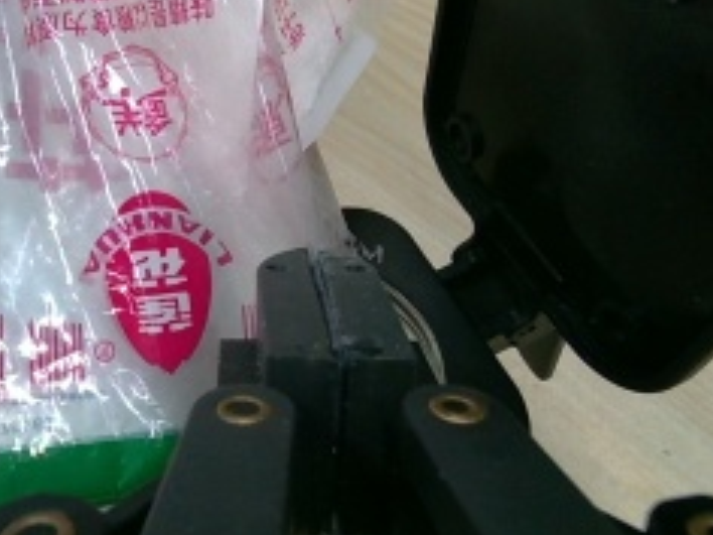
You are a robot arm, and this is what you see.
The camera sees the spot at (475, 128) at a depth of 5 inches.
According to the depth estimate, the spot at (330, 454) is 3 inches from the camera.
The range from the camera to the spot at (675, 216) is 4 inches.
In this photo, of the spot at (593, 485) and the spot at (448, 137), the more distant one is the spot at (593, 485).
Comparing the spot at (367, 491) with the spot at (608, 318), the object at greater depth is the spot at (608, 318).
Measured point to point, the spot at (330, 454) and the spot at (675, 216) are 2 inches apart.
